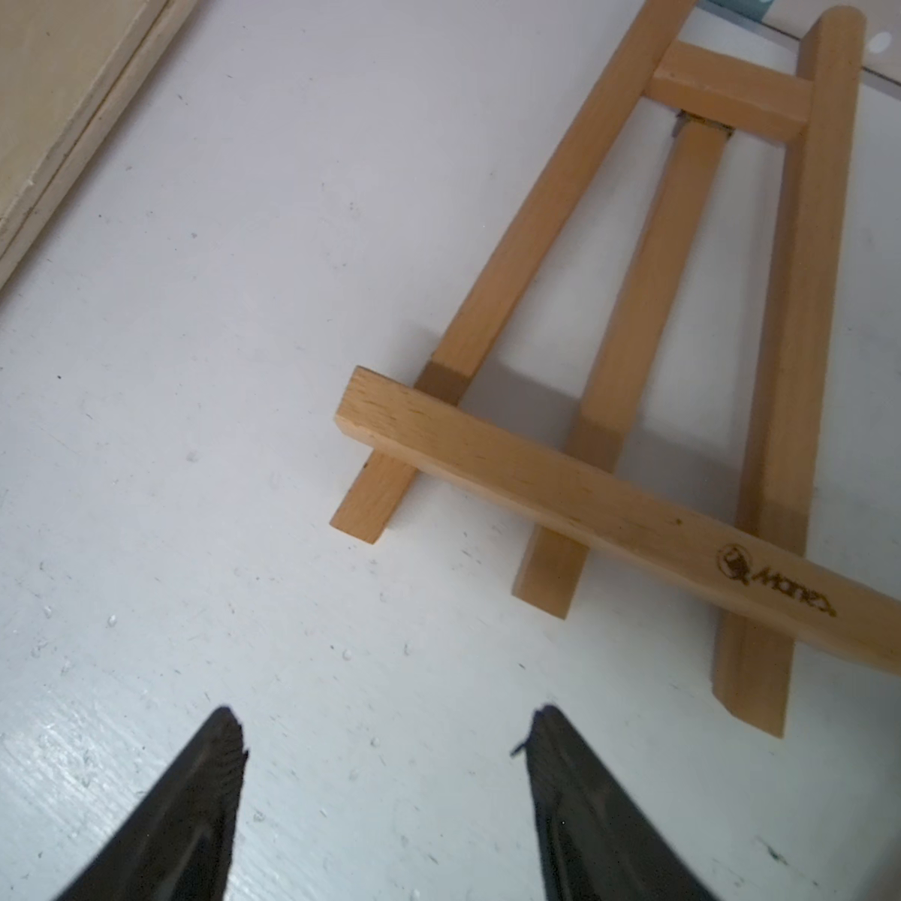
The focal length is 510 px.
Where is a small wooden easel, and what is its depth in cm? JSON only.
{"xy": [643, 501], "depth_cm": 16.2}
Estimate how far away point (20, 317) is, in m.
0.23
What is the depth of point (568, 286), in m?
0.23
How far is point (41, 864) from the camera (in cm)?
19.0
